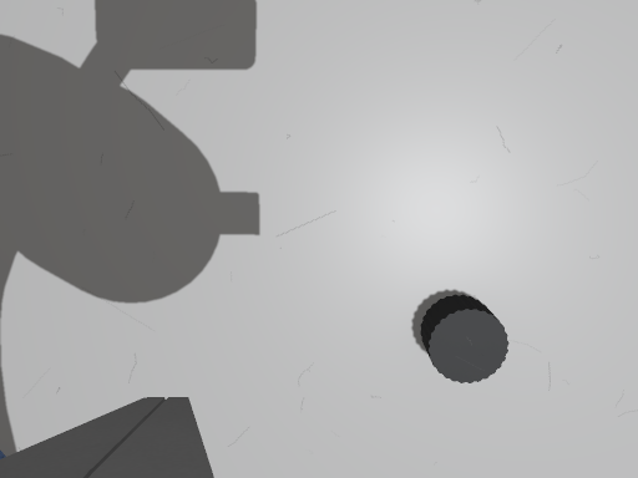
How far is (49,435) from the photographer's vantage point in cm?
25.0

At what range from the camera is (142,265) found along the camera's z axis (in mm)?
232

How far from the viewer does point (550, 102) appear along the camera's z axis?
214mm

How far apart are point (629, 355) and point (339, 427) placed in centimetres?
14.1

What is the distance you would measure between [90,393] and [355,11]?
0.706 ft

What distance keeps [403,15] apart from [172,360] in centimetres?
18.7

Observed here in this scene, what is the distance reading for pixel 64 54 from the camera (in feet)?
0.70

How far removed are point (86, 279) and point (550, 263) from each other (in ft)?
0.70

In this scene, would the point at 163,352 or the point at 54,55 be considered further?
the point at 163,352

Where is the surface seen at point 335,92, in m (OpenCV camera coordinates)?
(0.007, -0.062, 0.215)

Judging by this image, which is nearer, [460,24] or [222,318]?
[460,24]

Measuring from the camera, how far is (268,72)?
0.21m

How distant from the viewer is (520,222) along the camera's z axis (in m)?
0.22

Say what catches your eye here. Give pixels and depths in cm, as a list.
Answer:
- cap (464, 339): 21.5 cm

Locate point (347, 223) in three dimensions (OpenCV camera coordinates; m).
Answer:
(0.013, -0.007, 0.226)

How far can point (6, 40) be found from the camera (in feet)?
0.70

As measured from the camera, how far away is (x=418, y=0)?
20.7 cm
